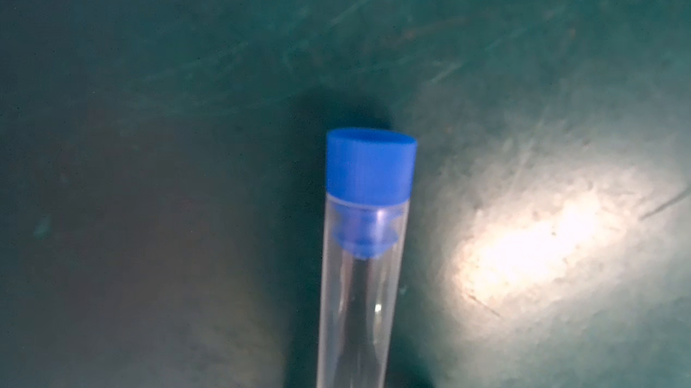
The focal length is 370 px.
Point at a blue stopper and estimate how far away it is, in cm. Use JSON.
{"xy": [371, 156], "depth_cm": 6.0}
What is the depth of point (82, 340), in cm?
8.6
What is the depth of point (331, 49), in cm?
6.6
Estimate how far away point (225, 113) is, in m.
0.07
